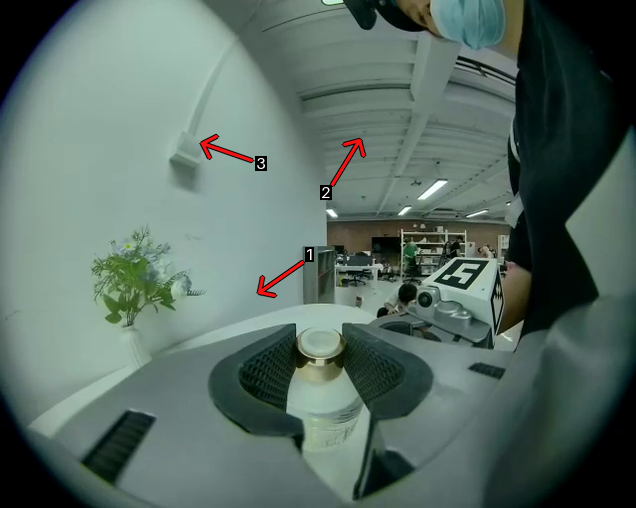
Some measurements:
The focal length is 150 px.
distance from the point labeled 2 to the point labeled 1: 2488 millimetres.
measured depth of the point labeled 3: 379 millimetres.
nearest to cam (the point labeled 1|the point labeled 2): The point labeled 1.
